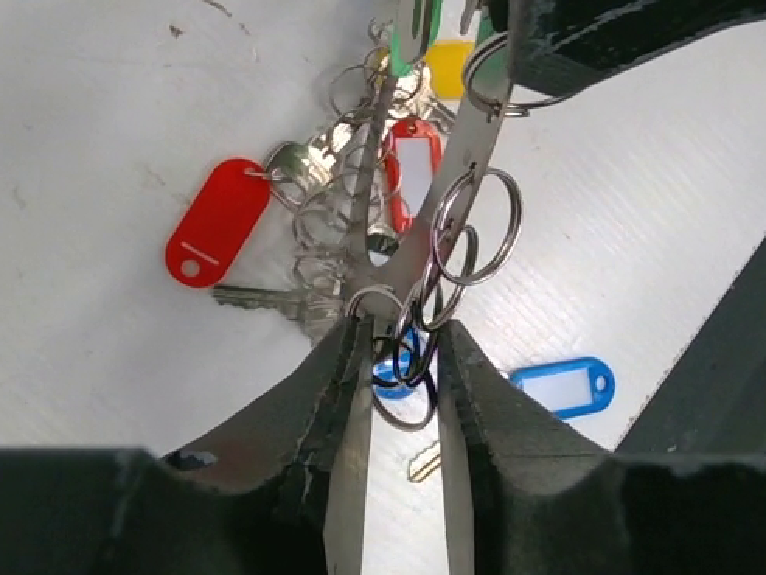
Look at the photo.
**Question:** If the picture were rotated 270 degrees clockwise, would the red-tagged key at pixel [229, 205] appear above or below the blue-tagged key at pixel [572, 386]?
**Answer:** below

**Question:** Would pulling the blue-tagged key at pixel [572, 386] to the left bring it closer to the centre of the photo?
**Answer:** yes

